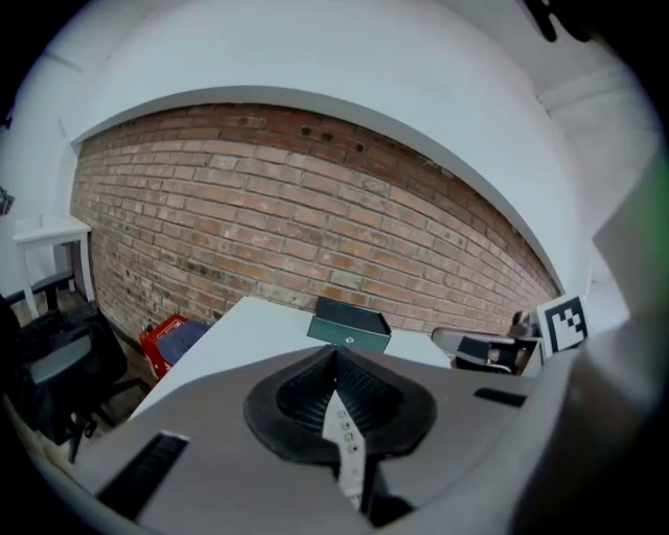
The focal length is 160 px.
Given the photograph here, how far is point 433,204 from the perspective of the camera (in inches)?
21.13

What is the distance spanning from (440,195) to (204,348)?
0.89 metres

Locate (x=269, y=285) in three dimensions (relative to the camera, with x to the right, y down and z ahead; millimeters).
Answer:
(-237, 66, 550)

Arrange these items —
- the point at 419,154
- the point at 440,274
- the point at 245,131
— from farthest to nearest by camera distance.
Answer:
the point at 440,274, the point at 419,154, the point at 245,131

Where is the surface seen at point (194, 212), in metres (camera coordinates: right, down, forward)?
(-0.527, -0.210, 0.465)

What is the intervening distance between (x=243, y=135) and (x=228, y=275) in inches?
20.59

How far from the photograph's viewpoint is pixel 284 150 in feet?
1.49

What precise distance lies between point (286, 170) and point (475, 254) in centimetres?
88.1

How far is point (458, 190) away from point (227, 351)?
3.139ft

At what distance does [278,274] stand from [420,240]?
0.55 m

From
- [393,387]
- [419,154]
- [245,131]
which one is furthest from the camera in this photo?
[419,154]

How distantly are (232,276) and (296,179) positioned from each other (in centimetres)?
41.8

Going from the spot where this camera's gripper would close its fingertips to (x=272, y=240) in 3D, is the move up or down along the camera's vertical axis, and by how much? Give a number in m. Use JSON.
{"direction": "up", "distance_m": 0.146}

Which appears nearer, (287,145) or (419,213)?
(287,145)

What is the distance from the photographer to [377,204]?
0.52 metres

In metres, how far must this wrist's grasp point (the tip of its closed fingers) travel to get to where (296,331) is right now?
0.39

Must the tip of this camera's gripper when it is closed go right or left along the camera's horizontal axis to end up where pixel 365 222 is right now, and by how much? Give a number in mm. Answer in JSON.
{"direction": "right", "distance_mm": 100}

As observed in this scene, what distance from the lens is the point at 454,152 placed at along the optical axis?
36.1cm

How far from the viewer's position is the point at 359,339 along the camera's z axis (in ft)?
1.44

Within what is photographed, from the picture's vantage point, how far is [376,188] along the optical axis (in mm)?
509

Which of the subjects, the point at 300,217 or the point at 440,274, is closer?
the point at 300,217

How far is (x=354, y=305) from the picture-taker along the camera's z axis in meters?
0.59

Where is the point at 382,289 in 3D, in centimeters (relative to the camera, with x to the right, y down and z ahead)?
(18.5, 8.6, 59.3)

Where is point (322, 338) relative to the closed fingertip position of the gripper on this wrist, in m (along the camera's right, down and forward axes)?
(-0.042, 0.152, 0.328)

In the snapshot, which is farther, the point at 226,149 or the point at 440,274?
the point at 440,274

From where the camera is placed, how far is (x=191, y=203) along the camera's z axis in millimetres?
456

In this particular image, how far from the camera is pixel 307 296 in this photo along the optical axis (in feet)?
1.87
